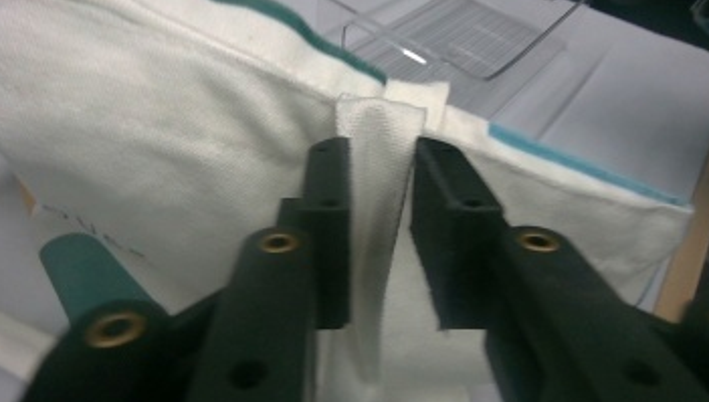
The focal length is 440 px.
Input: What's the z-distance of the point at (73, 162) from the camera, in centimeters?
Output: roughly 11.6cm
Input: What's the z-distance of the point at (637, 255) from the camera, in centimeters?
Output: roughly 13.5cm
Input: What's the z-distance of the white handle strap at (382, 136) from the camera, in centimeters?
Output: roughly 10.8cm
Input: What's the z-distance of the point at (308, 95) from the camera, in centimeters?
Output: roughly 11.0cm
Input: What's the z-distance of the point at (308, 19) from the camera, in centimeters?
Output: roughly 45.8cm
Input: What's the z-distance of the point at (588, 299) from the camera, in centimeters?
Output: roughly 6.2cm
